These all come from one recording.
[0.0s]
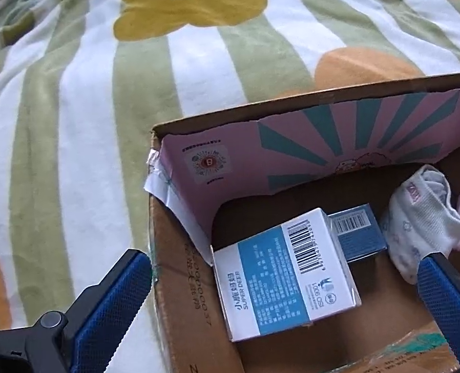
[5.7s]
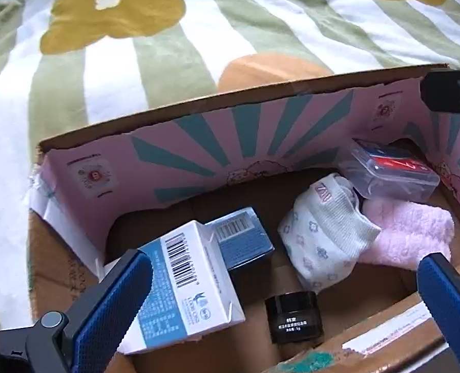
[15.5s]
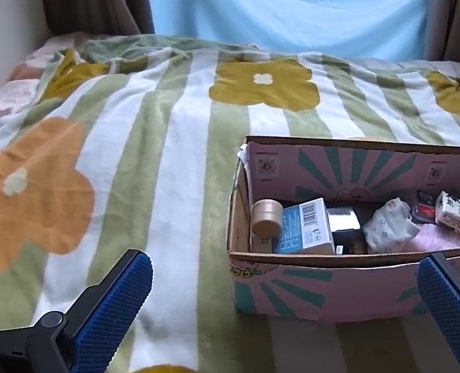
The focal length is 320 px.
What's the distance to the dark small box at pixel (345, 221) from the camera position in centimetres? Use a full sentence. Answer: The dark small box at pixel (345, 221) appears at a camera distance of 34.4 cm.
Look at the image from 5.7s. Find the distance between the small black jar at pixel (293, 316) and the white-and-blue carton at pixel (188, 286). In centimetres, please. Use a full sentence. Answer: The small black jar at pixel (293, 316) and the white-and-blue carton at pixel (188, 286) are 6.7 cm apart.
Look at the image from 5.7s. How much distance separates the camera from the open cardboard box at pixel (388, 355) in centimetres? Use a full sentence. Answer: The open cardboard box at pixel (388, 355) is at a depth of 11.0 cm.
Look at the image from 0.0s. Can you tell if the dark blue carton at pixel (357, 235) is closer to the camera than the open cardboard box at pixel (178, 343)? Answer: No.
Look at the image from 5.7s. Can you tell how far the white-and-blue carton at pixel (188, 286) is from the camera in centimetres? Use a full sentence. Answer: The depth of the white-and-blue carton at pixel (188, 286) is 17.3 cm.
